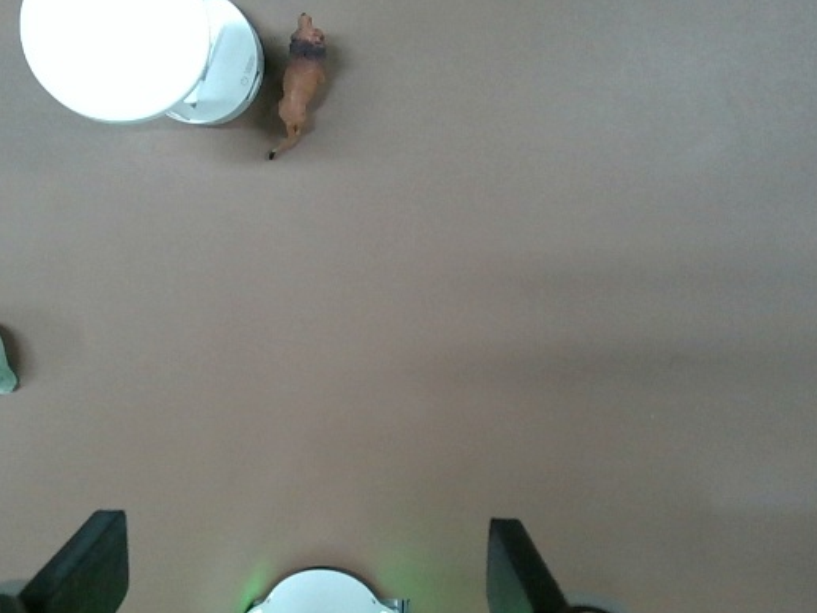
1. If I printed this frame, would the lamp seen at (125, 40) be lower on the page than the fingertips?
No.
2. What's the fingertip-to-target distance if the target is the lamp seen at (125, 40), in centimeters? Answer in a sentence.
The Euclidean distance from the gripper fingertips to the lamp seen at (125, 40) is 34.9 centimeters.
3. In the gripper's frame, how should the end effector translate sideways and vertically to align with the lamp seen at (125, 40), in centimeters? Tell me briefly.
Shift 12.9 centimeters to the left and 21.8 centimeters up.
